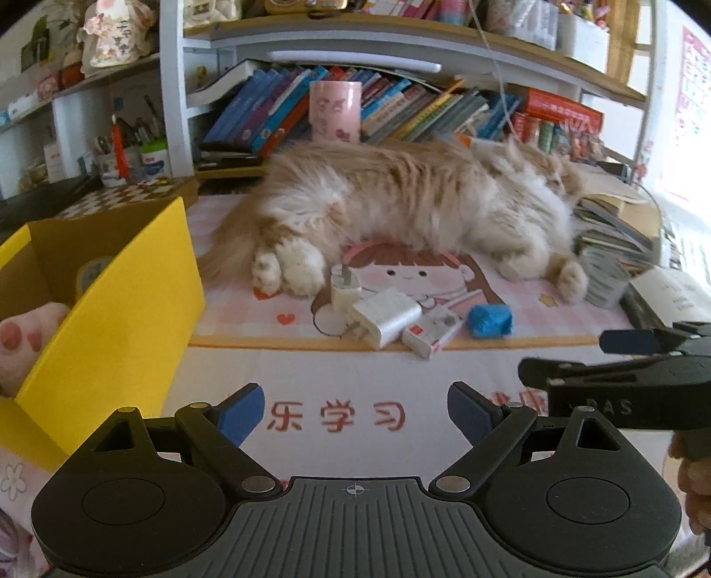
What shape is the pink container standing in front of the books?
It is a cylinder.
Find the distance between the small white plug located at column 344, row 289 and the yellow cardboard box located at column 110, row 311. A rough figure will do.
0.20 m
Farther one, the surface at column 402, row 390 or the yellow cardboard box located at column 110, row 311?
The surface at column 402, row 390
Figure out the depth difference between the small white plug located at column 344, row 289 and the closer surface at column 117, row 307
A rough figure will do.
0.14 m
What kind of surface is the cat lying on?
The cat is lying on a desk covered with a light mat that has a cartoon girl and red Chinese characters on it.
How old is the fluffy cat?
Can't tell from the photo.
